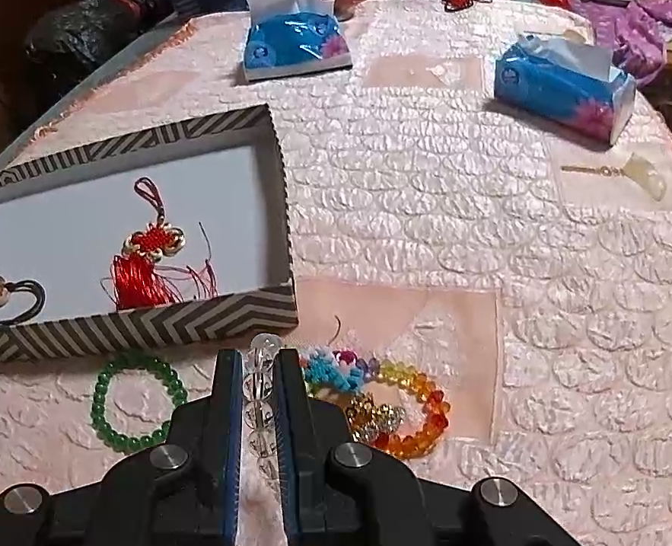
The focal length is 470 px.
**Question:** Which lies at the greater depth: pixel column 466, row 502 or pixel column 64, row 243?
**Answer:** pixel column 64, row 243

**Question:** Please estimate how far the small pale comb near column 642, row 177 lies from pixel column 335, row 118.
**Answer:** 30 centimeters

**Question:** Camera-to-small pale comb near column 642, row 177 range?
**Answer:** 34 centimeters

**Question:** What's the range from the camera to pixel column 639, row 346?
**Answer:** 23 centimeters

